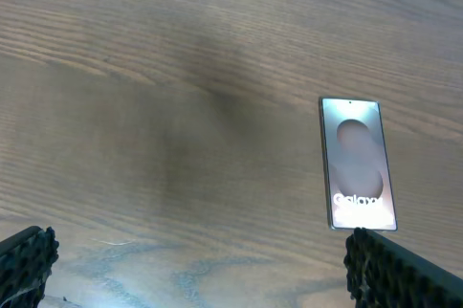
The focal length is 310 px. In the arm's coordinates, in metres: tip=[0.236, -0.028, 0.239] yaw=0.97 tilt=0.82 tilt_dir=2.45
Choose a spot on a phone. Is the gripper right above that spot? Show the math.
Phone: at (357, 174)
Going straight down, the gripper lands at: (174, 251)
Gap right in the image ≈ 0.216 m
Gap up in the image ≈ 0.090 m
Image right, in the arm's axes = (cos(yaw), sin(yaw)) = (cos(0.97), sin(0.97)) = (0.565, 0.825)
Image up, in the arm's axes = (-sin(yaw), cos(yaw)) = (-0.825, 0.565)
Move = gap right × image right + gap up × image up = 0.216 × (0.565, 0.825) + 0.090 × (-0.825, 0.565) = (0.048, 0.229) m
Goal = tip + move = (0.236, -0.028) + (0.048, 0.229) = (0.284, 0.201) m
Length of the move = √(0.048² + 0.229²) = 0.234 m
Lined up (within 0.02 m)? 0.234 ≥ 0.02, so no
